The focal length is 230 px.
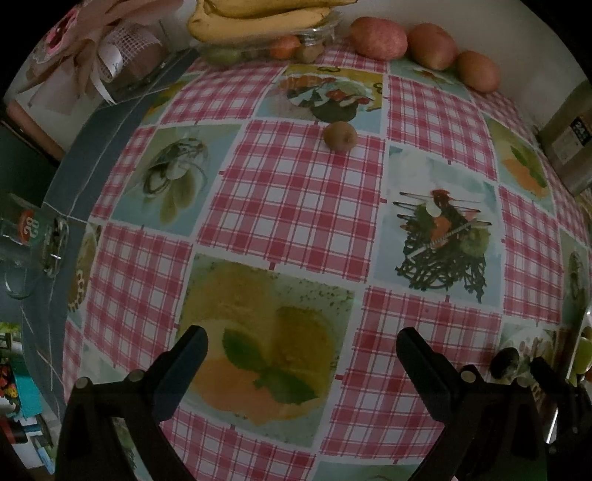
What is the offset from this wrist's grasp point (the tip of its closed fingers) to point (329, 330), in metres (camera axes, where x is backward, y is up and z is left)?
(-0.005, -0.009, -0.019)

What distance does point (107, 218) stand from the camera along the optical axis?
0.558 ft

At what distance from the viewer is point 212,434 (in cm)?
12.1

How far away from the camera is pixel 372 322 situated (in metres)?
0.14

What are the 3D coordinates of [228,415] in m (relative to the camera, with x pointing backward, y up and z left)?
(-0.125, -0.107, 0.050)

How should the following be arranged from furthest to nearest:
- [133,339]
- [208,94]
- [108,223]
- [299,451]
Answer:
[208,94]
[108,223]
[133,339]
[299,451]

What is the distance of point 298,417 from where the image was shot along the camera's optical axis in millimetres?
123

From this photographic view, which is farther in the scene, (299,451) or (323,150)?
(323,150)

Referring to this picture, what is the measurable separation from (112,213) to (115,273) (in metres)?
0.07

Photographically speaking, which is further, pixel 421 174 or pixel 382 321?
pixel 421 174

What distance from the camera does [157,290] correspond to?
0.490 feet

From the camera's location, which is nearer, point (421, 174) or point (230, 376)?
point (230, 376)

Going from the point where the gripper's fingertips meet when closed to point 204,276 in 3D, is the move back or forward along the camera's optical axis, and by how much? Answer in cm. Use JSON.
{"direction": "forward", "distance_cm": 1.9}

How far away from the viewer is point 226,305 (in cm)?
14.4

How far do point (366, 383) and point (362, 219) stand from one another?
11.0 centimetres

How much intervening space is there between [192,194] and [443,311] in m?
0.21

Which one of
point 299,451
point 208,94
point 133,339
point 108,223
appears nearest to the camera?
point 299,451

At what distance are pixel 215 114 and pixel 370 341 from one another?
0.24 m

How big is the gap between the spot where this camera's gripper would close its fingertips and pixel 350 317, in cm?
3.2

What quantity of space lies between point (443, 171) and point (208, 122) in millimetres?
223

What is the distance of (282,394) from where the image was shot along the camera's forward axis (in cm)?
12.8

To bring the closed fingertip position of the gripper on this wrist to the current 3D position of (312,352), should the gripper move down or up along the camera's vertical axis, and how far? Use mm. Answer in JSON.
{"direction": "down", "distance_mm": 23}

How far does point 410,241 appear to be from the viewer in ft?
0.47

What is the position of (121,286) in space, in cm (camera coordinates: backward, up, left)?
(-15.2, -2.3, 15.5)

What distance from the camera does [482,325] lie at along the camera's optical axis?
4.94 inches

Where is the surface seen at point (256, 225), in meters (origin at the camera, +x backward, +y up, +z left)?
(-0.155, 0.024, 0.030)

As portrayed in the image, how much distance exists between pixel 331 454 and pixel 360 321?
9.9cm
